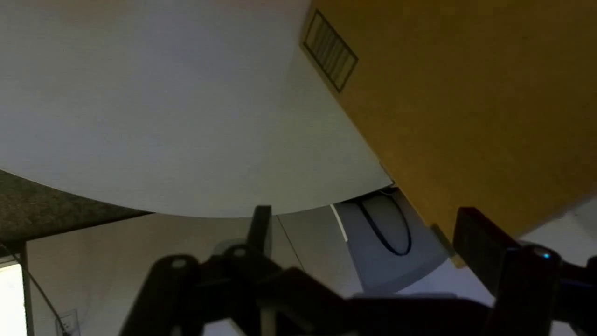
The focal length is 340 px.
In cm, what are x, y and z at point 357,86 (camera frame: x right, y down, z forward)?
(5.1, -7.4, 30.1)

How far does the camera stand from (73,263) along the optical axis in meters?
1.158

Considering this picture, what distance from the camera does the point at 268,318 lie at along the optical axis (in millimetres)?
96

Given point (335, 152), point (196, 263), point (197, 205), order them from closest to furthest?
point (196, 263)
point (197, 205)
point (335, 152)

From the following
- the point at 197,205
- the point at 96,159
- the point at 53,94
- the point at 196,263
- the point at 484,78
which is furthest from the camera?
the point at 197,205

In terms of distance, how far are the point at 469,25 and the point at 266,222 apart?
176 mm

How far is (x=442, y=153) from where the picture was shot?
0.781 feet

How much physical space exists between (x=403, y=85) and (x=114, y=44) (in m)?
0.235

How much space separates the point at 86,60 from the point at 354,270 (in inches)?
44.60

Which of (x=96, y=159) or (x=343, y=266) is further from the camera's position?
(x=343, y=266)

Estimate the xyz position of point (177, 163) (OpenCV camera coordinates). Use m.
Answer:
(-0.157, -0.008, 0.441)

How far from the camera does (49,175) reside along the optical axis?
0.353 meters

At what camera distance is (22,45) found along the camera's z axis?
0.822ft

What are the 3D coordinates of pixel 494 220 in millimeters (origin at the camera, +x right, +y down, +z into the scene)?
(121, 31, 213)

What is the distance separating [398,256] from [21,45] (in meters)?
1.263

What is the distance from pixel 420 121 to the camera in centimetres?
24.9

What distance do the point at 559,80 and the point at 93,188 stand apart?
0.437m

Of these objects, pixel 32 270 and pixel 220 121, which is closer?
pixel 220 121

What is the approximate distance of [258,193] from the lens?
59.9 centimetres

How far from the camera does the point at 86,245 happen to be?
1207mm

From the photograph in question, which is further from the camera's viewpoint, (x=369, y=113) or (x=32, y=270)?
(x=32, y=270)

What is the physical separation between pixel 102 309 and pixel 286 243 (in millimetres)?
629

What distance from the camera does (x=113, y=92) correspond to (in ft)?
1.041
